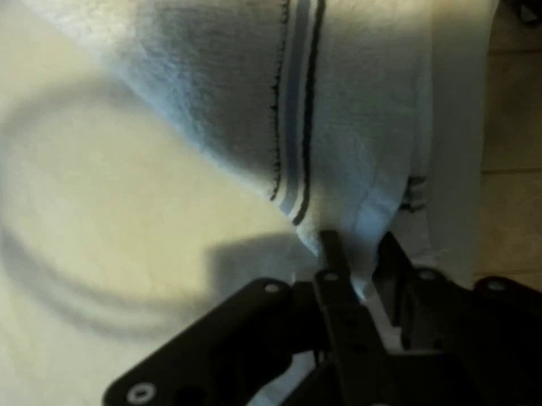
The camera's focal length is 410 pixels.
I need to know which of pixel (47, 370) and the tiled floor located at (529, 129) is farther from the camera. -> the tiled floor located at (529, 129)
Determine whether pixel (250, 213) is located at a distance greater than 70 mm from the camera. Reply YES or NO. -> YES
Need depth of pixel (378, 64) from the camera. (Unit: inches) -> 5.9 in
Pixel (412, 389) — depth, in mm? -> 82 mm
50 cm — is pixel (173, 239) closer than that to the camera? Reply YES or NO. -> YES
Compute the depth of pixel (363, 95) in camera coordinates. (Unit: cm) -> 15.1 cm
